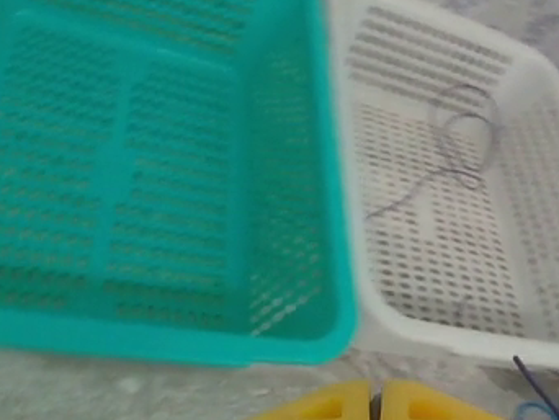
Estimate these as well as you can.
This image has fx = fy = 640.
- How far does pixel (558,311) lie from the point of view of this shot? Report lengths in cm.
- The camera is 52.7 centimeters from pixel (558,311).
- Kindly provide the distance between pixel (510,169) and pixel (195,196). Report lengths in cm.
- I'd say 32.4 centimeters.
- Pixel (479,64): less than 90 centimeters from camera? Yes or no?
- Yes
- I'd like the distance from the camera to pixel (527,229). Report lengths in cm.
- About 58.4 centimeters.
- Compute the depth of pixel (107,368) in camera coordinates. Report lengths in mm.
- Close to 403 millimeters.
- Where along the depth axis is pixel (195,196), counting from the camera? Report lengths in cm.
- Estimated at 49.6 centimeters.
